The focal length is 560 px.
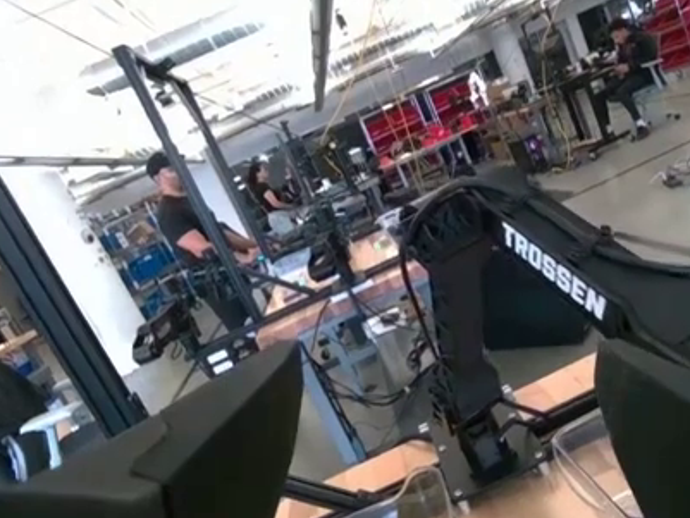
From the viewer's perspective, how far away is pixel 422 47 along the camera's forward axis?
16.012ft

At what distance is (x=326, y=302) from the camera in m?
1.902

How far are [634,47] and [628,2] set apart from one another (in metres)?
0.459

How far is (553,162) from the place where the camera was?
531.5 cm

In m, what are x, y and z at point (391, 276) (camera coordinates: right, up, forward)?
(0.163, -0.059, 1.896)

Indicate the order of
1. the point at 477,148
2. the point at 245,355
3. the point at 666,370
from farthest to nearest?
the point at 477,148 → the point at 245,355 → the point at 666,370

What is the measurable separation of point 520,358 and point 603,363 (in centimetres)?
264.3

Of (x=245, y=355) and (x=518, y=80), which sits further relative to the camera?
(x=518, y=80)

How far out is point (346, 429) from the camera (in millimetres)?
2113

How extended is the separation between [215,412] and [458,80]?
17.485ft

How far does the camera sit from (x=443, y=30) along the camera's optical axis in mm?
4875

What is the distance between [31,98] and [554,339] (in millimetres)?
4037

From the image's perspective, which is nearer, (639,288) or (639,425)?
(639,425)

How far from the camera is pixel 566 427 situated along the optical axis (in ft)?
2.077

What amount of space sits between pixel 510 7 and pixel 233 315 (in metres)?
4.159

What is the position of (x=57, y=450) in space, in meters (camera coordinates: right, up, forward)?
(-1.192, -0.801, 2.443)

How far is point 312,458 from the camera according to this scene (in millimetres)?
2438

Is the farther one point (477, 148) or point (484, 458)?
point (477, 148)

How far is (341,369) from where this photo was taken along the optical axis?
279.8cm

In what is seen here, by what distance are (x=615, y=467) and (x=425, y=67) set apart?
4.844 meters

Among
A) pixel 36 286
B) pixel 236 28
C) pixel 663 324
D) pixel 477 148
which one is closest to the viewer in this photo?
pixel 663 324

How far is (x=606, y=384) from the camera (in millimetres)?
96

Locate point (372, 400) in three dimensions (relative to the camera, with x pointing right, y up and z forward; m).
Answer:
(0.131, -0.639, 2.515)
